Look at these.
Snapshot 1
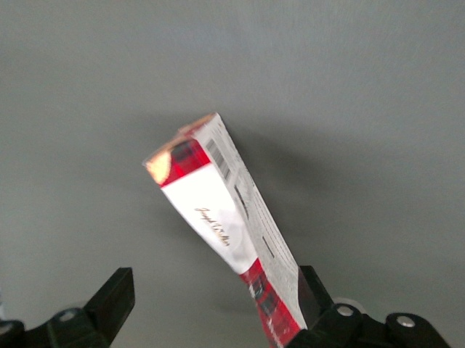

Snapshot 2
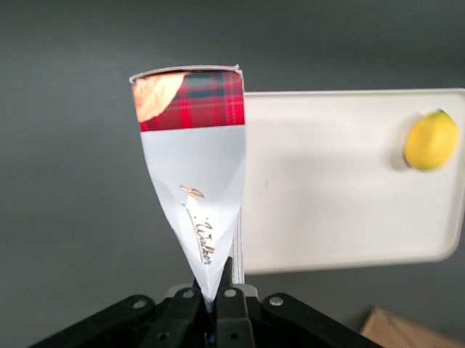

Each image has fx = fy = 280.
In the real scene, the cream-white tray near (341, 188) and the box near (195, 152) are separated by 35.9 centimeters, point to point.
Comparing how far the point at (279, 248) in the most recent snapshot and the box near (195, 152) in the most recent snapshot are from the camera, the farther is the point at (279, 248) in the most recent snapshot.
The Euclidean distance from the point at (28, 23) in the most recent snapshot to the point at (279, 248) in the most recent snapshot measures 44.9 centimeters.
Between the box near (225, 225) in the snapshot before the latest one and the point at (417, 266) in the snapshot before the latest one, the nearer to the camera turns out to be the box near (225, 225) in the snapshot before the latest one.
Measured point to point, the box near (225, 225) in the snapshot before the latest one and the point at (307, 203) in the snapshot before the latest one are 11.5 centimeters apart.
